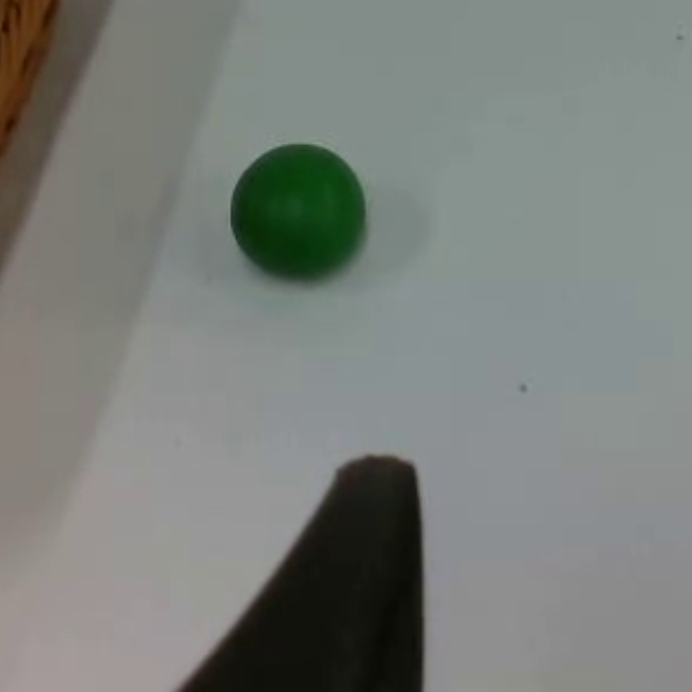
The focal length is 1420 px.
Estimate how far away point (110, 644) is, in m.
0.40
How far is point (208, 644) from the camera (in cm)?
39.7
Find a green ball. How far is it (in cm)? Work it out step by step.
Location: (297, 210)
Opposite edges: (229, 212), (366, 212)
Size in pixels = 366 - 229 = 137 px
Actual size: about 4.5 cm
Depth = focal length * actual size / size in pixels = 1420 * 4.5 / 137 = 46.6 cm
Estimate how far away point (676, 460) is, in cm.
43.5
